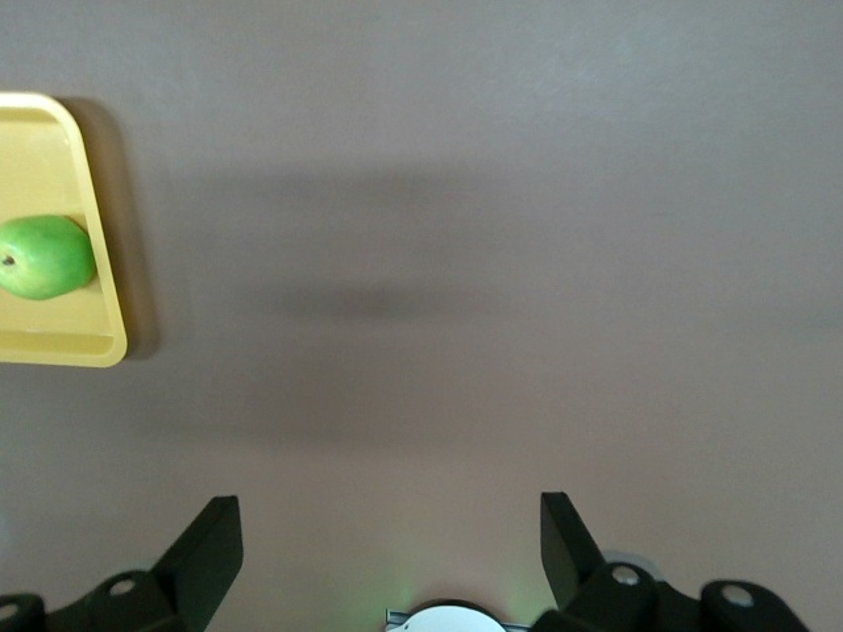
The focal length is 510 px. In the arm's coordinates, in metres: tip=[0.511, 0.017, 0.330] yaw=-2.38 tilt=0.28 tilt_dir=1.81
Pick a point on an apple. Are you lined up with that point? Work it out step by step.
Apple: pixel (45, 250)
Spot straight below the gripper: (459, 259)
Error right in the picture: about -0.362 m
Error up in the picture: about 0.016 m
Picture right, in the arm's axes = (cos(yaw), sin(yaw)) = (cos(-2.38), sin(-2.38)) = (-0.724, -0.690)
Picture up, in the arm's axes = (-sin(yaw), cos(yaw)) = (0.690, -0.724)
Move = error right * picture right + error up * picture up = -0.362 * (-0.724, -0.690) + 0.016 * (0.690, -0.724) = (0.273, 0.238) m
Goal = tip + move = (0.511, 0.017) + (0.273, 0.238) = (0.784, 0.255) m
Length of the move = sqrt(0.273^2 + 0.238^2) = 0.362 m
Lined up (within 0.02 m)? 0.362 >= 0.02, so no
